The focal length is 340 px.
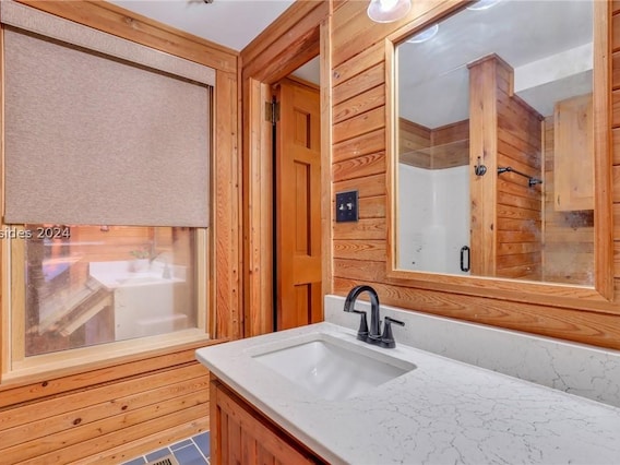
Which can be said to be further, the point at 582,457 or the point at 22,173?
the point at 22,173

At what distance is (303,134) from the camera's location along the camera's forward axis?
7.90 ft

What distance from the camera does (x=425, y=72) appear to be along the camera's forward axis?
3.93 feet

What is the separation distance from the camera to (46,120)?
1.65 m

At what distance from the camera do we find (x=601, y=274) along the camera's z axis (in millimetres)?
724

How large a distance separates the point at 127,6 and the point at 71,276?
4.72ft

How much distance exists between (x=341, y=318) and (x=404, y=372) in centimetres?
44

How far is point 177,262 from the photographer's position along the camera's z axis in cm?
213

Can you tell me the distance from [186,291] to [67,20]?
5.04 feet

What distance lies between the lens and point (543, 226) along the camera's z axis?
34.4 inches

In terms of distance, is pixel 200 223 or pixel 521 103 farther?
pixel 200 223

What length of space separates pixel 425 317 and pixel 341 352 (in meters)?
0.32

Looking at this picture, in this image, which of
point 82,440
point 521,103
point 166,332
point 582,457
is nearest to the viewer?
point 582,457

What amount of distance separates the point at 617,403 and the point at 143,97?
2277mm

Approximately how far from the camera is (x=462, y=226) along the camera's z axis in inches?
43.3

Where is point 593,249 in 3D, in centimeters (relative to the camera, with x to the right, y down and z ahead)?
(66, 4, 75)

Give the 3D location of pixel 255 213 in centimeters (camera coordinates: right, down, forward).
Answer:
(-35, -12, 219)

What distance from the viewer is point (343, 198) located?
1428mm

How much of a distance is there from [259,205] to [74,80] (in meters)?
1.12

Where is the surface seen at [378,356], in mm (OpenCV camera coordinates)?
(217, 391, 1053)

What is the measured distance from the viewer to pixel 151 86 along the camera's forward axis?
1.93 m

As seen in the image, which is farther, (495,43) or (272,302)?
(272,302)

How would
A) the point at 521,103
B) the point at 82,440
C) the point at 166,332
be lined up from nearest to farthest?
the point at 521,103 → the point at 82,440 → the point at 166,332
